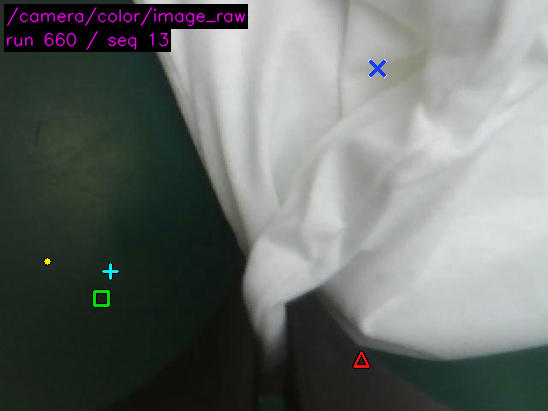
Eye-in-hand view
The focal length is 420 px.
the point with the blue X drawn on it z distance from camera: 10.1 cm
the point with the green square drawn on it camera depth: 11.7 cm
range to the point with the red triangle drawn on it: 7.3 cm
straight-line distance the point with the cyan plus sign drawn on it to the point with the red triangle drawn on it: 7.2 cm
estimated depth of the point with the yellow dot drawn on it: 11.4 cm
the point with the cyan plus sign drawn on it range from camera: 11.5 cm
